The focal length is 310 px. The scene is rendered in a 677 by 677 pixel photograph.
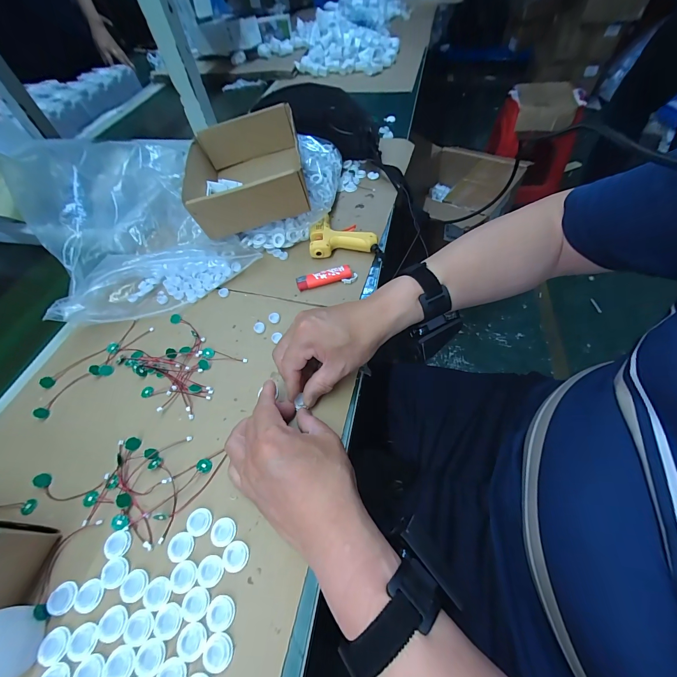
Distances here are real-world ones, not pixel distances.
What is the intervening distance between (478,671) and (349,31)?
139.6cm

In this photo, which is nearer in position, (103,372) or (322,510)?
(322,510)

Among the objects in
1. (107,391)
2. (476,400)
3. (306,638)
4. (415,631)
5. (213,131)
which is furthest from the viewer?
(213,131)

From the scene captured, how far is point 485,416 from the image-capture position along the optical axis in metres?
0.448

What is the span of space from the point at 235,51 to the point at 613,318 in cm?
162.9

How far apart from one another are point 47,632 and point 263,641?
0.182 metres

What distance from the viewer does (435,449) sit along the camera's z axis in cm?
45.7

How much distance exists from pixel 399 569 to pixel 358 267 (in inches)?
14.73

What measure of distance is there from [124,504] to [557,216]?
54.1 cm

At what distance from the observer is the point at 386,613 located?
208mm

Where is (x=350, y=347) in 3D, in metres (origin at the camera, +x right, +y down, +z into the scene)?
(0.012, 0.009, 0.321)

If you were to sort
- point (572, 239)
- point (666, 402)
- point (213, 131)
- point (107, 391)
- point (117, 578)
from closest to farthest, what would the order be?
point (666, 402) < point (117, 578) < point (572, 239) < point (107, 391) < point (213, 131)

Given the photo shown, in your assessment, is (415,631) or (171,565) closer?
(415,631)

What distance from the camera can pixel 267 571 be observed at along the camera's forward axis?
0.902 feet

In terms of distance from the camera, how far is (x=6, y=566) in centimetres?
26.4

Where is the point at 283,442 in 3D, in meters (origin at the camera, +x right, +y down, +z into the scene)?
(-0.048, 0.090, 0.270)

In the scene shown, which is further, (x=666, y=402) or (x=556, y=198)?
(x=556, y=198)

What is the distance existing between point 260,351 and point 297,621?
271 millimetres

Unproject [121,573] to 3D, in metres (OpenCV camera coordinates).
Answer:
(-0.193, 0.210, 0.280)

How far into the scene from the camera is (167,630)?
0.256 m

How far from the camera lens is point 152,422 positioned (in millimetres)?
362

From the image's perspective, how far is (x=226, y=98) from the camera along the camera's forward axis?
1006mm

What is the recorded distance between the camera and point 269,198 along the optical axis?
47.1cm
